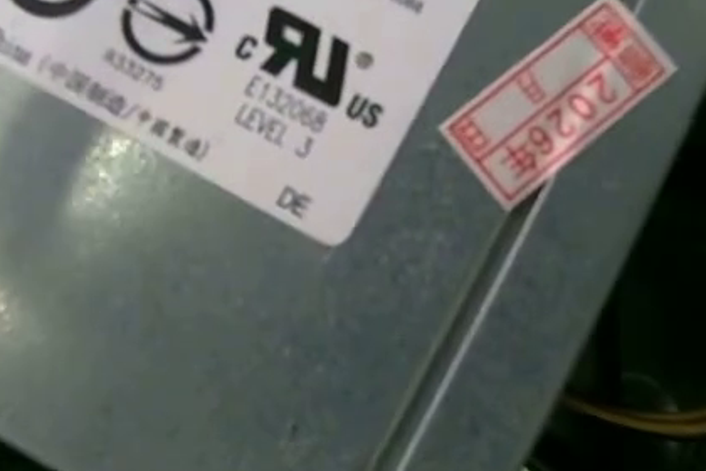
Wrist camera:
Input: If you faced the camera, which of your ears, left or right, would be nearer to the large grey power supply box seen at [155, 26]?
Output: right
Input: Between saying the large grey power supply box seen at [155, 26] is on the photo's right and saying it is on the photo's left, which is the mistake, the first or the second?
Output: the first
